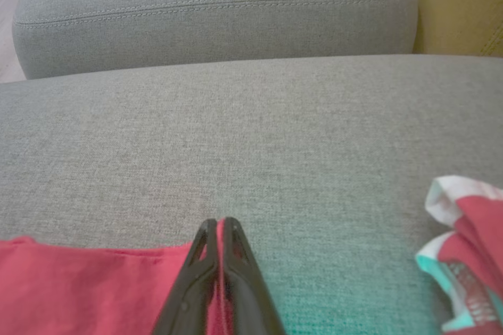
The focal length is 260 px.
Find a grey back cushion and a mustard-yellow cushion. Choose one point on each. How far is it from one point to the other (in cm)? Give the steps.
Grey back cushion: at (217, 30), depth ≈ 30.1 cm
Mustard-yellow cushion: at (488, 19), depth ≈ 23.6 cm
Difference across the image ≈ 26.6 cm
Depth difference = 30.1 − 23.6 = 6.5 cm
Distance = √(difference across the image² + depth difference²) = √(26.6² + 6.5²) = 27.4 cm
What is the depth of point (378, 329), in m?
0.091
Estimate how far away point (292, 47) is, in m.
0.300
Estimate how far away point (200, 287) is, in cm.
7.2
